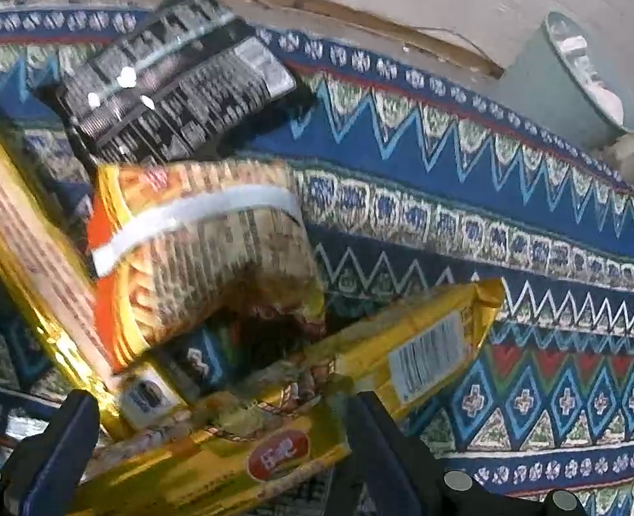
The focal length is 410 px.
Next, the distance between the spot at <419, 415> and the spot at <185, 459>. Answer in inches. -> approximately 5.0 in
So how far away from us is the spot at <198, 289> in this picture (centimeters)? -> approximately 11.6 cm
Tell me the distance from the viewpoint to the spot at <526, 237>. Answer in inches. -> approximately 8.7 in
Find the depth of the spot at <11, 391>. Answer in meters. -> approximately 0.133 m
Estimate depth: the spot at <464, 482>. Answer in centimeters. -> approximately 7.4 cm
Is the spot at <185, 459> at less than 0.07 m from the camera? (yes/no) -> no
